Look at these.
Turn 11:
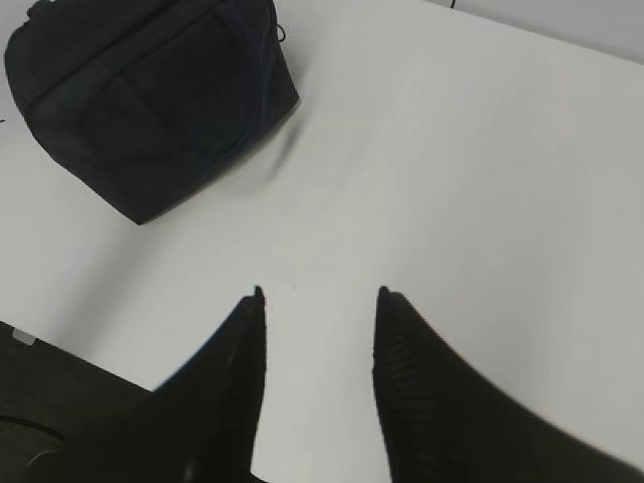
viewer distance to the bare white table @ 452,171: 0.552 m
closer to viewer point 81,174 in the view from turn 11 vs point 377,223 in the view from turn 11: point 81,174 in the view from turn 11
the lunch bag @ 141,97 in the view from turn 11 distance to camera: 0.402 m
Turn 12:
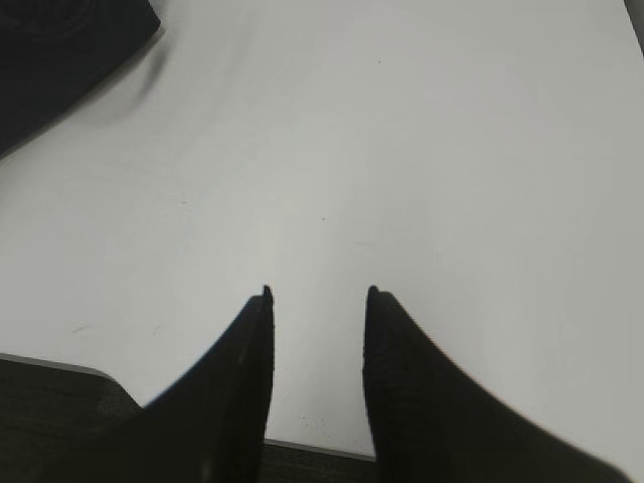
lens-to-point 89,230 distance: 0.389 m
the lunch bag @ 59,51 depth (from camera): 0.407 m
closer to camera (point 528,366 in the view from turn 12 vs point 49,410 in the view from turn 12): point 528,366 in the view from turn 12
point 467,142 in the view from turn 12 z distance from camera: 0.463 m
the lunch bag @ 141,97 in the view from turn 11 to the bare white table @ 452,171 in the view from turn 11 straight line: 0.330 m
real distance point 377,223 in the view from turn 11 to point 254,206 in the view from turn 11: 0.135 m
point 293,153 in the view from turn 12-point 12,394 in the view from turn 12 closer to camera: point 293,153 in the view from turn 12
